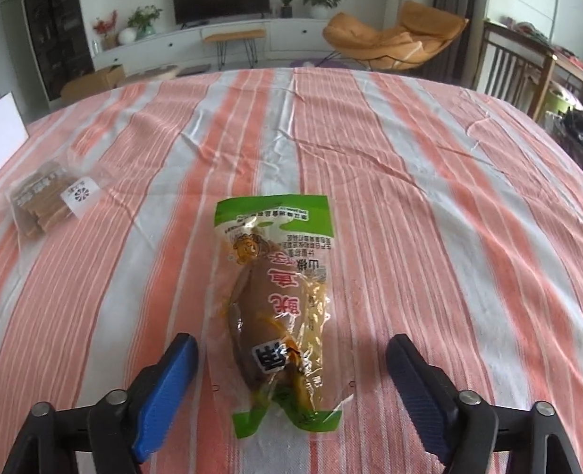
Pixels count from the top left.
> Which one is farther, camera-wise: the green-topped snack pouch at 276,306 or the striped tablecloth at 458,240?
I think the striped tablecloth.
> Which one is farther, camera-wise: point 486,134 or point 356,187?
I think point 486,134.
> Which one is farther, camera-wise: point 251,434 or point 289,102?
I think point 289,102.
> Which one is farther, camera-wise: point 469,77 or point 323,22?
I think point 323,22.
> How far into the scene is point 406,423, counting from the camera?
That's 92 millimeters.
